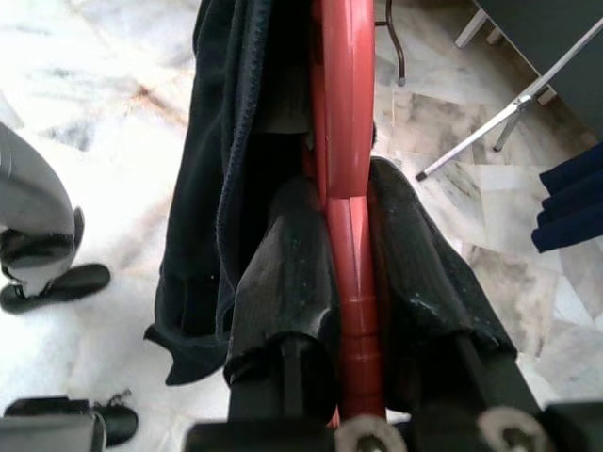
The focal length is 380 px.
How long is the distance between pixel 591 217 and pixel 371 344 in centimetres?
121.3

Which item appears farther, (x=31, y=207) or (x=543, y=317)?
(x=543, y=317)

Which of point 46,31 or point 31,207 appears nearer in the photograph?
point 31,207

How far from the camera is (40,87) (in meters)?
0.982

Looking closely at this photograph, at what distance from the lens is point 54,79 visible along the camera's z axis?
39.53 inches

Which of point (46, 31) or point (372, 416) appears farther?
point (46, 31)

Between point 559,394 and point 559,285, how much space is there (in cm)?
34.8

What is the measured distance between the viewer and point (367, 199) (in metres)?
0.074

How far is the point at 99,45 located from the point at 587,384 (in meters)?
1.688

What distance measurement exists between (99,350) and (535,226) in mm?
1364

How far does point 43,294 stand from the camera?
2.420 feet

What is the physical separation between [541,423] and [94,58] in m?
1.275

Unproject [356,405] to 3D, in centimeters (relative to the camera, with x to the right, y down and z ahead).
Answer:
(0.9, 3.1, 6.4)

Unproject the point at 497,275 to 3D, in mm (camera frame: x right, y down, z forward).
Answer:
(601, 173, 1162)

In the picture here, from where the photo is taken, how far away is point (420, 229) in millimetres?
67

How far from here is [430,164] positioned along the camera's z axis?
4.275ft

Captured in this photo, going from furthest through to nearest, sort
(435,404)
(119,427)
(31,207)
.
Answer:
(119,427) → (31,207) → (435,404)

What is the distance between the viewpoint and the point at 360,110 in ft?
0.210

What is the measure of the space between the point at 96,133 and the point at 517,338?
49.64 inches

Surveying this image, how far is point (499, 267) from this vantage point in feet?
3.870

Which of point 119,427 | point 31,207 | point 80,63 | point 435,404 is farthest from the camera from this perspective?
point 80,63

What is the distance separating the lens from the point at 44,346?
72.5 centimetres

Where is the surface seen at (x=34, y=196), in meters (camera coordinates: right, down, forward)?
(-0.255, -0.021, 0.366)
